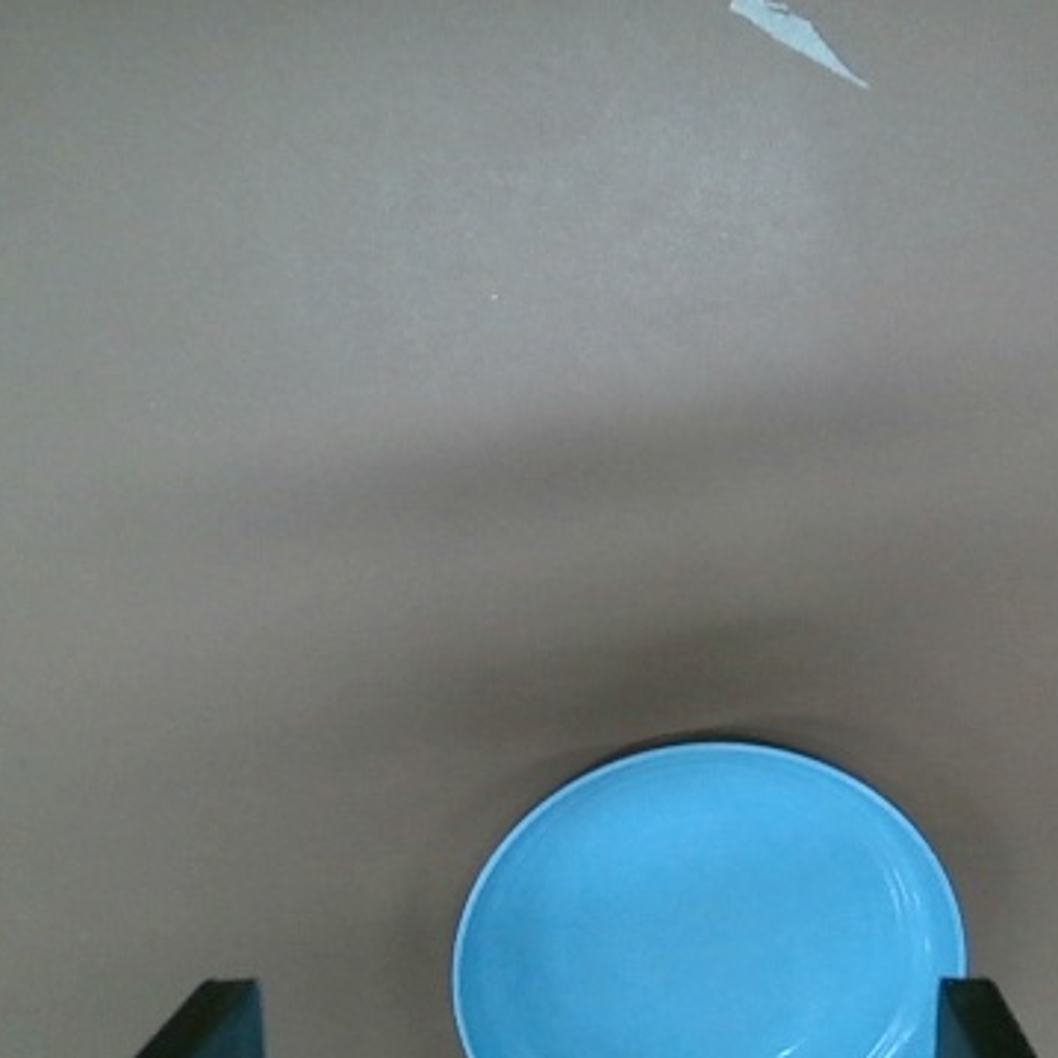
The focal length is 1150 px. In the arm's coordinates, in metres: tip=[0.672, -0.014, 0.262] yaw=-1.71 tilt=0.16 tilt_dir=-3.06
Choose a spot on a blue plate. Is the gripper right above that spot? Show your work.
Blue plate: at (711, 968)
Spot straight below the gripper: (620, 562)
Gap right in the image ≈ 0.032 m
Gap up in the image ≈ -0.165 m
Image right, in the arm's axes = (cos(yaw), sin(yaw)) = (cos(-1.71), sin(-1.71)) = (-0.139, -0.990)
Image up, in the arm's axes = (-sin(yaw), cos(yaw)) = (0.990, -0.139)
Move = gap right × image right + gap up × image up = 0.032 × (-0.139, -0.990) + (-0.165) × (0.990, -0.139) = (-0.168, -0.009) m
New position = tip + move = (0.672, -0.014) + (-0.168, -0.009) = (0.504, -0.023) m
Distance to move = √((-0.168)² + (-0.009)²) = 0.168 m
Lined up (within 0.02 m)? 0.168 ≥ 0.02, so no
